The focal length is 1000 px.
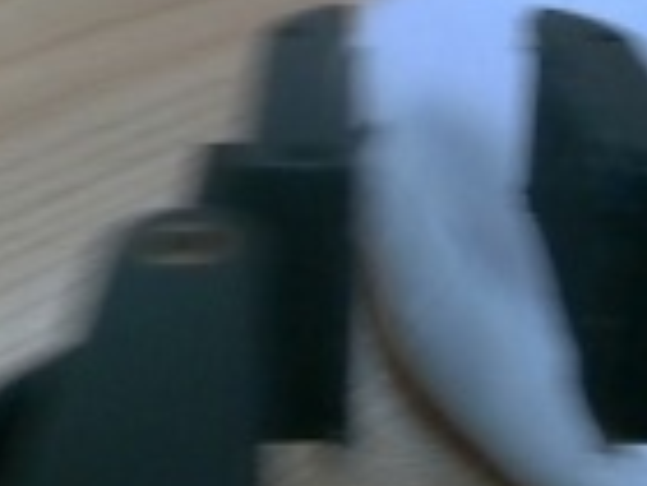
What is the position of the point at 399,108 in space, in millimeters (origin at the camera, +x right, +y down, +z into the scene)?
(11, -20, 145)

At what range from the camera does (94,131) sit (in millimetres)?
144

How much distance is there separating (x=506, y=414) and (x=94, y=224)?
0.200ft

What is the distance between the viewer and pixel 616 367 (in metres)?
0.09

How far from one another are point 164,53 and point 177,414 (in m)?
0.09

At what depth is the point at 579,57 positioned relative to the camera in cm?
9.8

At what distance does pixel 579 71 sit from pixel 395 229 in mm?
49

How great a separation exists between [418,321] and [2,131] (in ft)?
0.21

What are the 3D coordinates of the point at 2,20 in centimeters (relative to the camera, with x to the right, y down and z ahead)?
(-4.8, -3.3, 14.9)

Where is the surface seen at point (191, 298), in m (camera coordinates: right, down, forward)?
(-0.009, 0.004, 0.074)

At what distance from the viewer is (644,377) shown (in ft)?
0.29

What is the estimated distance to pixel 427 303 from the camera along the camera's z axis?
13.7 centimetres

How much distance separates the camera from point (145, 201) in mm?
141

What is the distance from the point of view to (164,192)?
141mm

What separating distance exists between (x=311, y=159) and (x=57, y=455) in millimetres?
33

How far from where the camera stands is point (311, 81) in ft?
0.32

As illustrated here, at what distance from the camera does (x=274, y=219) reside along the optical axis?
0.278 ft
